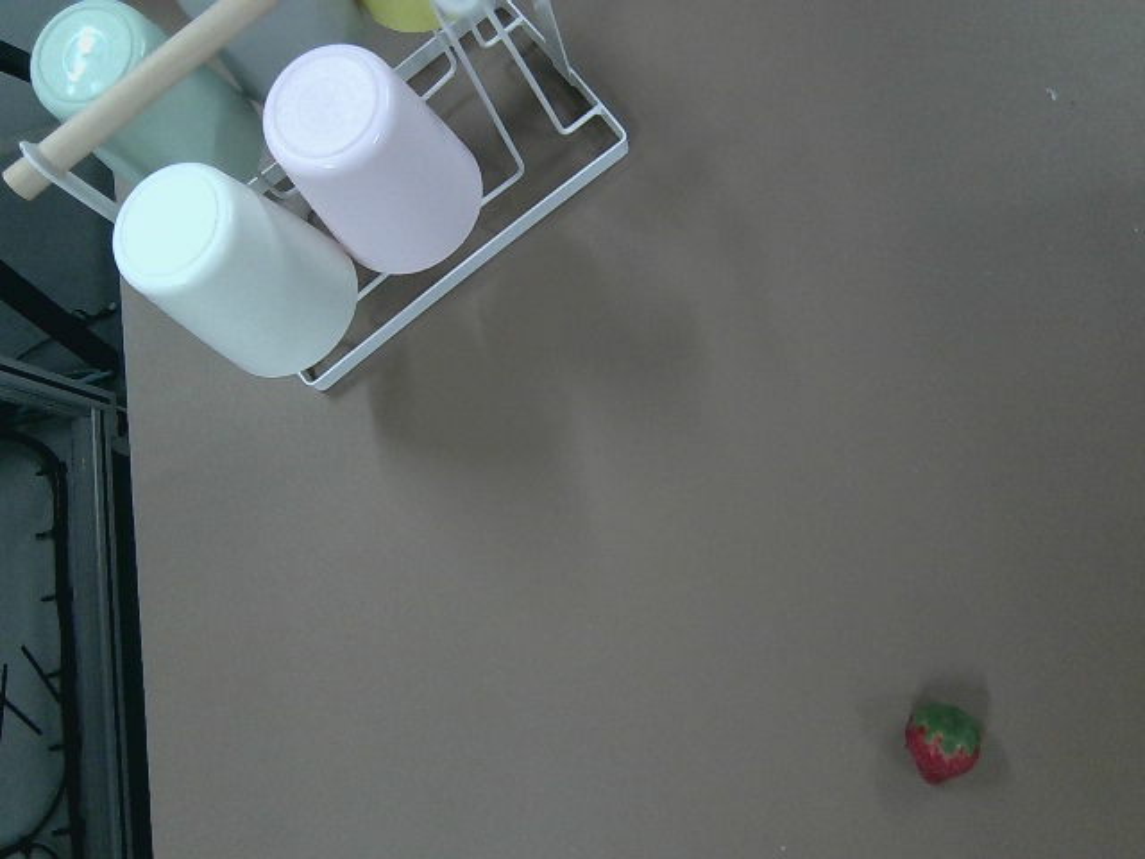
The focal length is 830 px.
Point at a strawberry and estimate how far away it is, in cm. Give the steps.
Position in the image: (943, 738)
Edges: (943, 705), (943, 781)
Size in pixels = 781 - 705 = 76 px
True size: about 3.3 cm
Depth = focal length * true size / size in pixels = 830 * 3.3 / 76 = 36.0 cm
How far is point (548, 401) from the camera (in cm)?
46.1
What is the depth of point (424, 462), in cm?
46.2
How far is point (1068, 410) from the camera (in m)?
0.424
